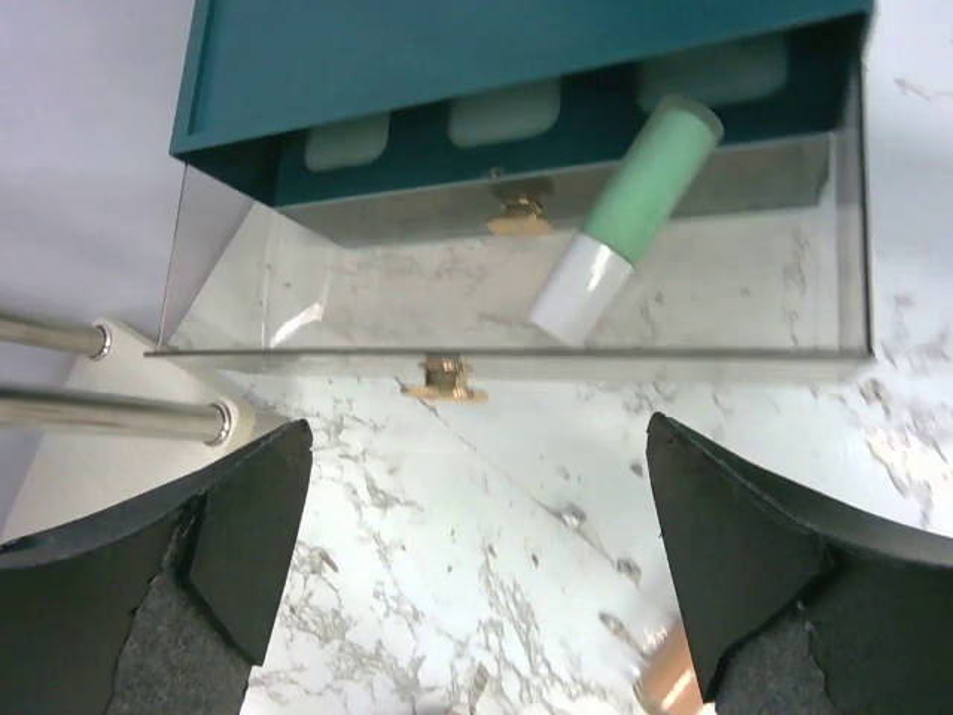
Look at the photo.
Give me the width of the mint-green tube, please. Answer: 3.1 centimetres
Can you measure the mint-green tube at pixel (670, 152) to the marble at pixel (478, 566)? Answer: 26.7 centimetres
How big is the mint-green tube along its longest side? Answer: 7.2 centimetres
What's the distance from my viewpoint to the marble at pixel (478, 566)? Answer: 37.3 centimetres
